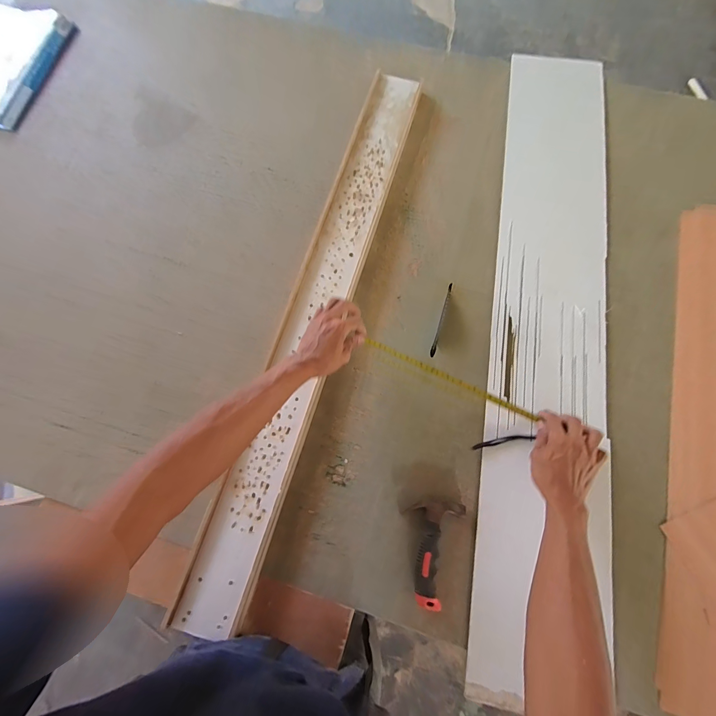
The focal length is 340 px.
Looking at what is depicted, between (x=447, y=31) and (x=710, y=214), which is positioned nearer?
(x=710, y=214)

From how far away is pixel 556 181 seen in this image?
0.723 m

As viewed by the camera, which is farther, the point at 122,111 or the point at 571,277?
the point at 122,111

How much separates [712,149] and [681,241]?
23.2cm

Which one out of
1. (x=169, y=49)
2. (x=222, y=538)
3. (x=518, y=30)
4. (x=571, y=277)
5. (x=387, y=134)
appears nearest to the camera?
(x=222, y=538)

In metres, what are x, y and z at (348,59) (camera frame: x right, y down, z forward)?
(-0.023, -0.733, 0.829)

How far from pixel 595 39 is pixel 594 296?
81.84 inches

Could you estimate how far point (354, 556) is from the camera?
1.821ft

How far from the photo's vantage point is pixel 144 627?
3.943 feet

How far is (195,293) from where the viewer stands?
69.0 centimetres

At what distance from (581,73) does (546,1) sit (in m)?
1.702

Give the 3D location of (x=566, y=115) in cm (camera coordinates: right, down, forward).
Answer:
(47.6, -55.3, 77.0)

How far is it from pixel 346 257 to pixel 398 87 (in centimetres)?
44.0

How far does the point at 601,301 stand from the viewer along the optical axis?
2.110ft

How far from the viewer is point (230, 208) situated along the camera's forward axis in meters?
0.741

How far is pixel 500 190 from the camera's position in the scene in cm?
71.9

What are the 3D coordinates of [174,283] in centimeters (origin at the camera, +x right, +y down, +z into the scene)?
(-37.6, -15.2, 69.1)

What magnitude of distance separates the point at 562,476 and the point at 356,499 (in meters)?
0.319

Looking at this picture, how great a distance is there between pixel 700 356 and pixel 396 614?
2.321ft

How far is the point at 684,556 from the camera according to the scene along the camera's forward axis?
53.4 cm

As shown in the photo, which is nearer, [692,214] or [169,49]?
[692,214]

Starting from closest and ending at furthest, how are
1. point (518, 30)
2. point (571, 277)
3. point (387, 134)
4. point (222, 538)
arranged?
point (222, 538)
point (571, 277)
point (387, 134)
point (518, 30)

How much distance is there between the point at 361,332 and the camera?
576 mm
